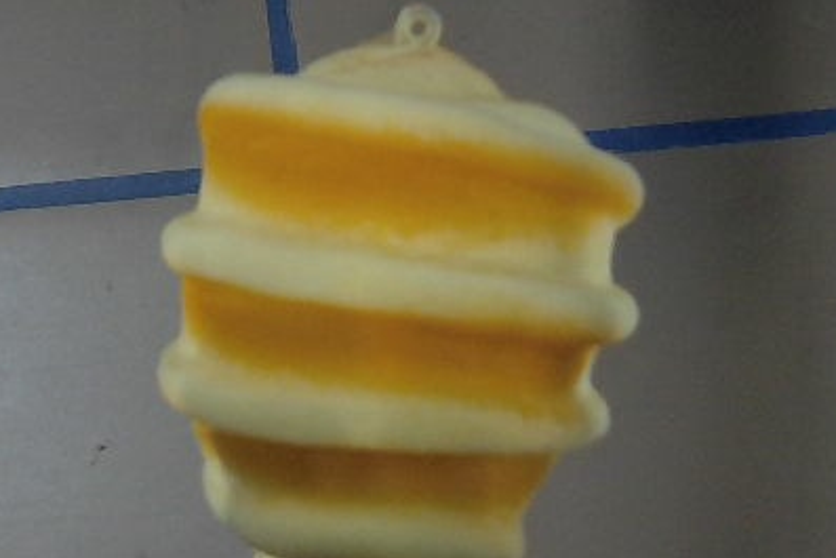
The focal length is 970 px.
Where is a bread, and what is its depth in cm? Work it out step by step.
Location: (405, 354)
Edges: (182, 306), (636, 320)
Size in pixels = sqrt((636 - 182)^2 + (320 - 306)^2) = 454 px
True size: about 5.6 cm
Distance from the camera = focal length * true size / size in pixels = 970 * 5.6 / 454 = 12.0 cm
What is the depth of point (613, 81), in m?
0.379
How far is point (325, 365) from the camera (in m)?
0.114
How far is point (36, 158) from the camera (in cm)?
39.0
